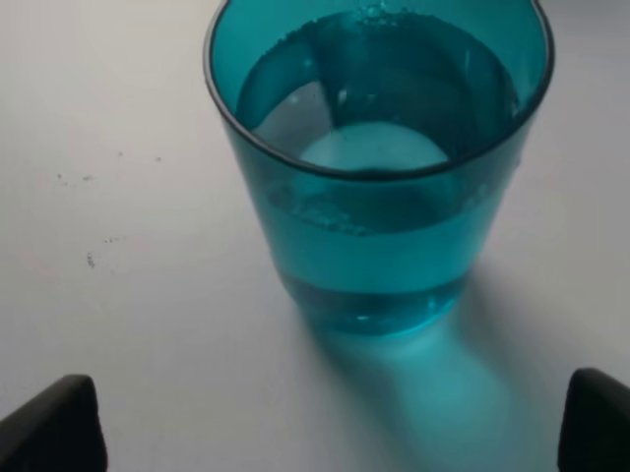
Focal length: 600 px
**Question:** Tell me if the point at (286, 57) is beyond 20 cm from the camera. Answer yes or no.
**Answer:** No

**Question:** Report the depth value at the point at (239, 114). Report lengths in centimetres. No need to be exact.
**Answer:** 14 cm

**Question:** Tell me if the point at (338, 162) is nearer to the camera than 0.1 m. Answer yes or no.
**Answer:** No

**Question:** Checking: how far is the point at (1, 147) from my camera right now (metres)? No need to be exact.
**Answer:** 0.24 m

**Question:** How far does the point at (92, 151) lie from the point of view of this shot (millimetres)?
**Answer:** 231 mm

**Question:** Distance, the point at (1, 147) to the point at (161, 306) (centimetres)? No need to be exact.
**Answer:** 10 cm

